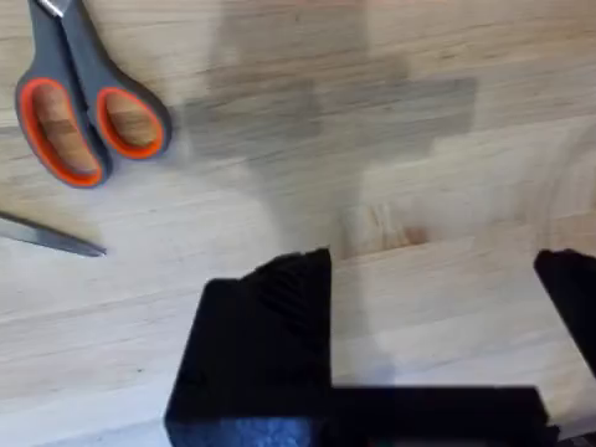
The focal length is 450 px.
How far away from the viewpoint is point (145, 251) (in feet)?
1.085

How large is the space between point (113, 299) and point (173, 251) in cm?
6.1

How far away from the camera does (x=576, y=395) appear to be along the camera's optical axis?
517 mm

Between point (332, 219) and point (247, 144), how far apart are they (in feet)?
0.280

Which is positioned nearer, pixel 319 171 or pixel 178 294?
pixel 319 171

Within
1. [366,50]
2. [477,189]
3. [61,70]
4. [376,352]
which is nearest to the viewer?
[61,70]

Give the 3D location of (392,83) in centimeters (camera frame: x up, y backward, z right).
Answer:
(9.2, -29.4, 6.3)

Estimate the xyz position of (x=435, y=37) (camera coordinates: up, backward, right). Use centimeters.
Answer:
(11.8, -28.3, 8.7)

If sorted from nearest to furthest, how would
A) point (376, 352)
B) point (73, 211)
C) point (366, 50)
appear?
point (366, 50)
point (73, 211)
point (376, 352)

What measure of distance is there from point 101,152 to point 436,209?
9.41 inches

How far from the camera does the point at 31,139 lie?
0.270m

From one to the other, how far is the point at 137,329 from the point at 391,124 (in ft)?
0.818

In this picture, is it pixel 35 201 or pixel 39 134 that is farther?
pixel 35 201

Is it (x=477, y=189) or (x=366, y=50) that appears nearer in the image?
(x=366, y=50)

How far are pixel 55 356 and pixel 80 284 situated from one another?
7.4cm

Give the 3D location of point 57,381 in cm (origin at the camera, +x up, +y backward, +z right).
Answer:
(-12.8, -37.9, -19.3)

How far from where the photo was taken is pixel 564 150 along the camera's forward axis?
1.115 ft

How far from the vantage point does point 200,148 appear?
298mm

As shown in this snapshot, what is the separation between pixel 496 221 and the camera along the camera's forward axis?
36.5 centimetres

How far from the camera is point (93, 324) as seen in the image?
35.6 centimetres

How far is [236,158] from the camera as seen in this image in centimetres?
30.5

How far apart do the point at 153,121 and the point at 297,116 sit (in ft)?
0.291

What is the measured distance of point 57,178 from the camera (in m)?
0.282
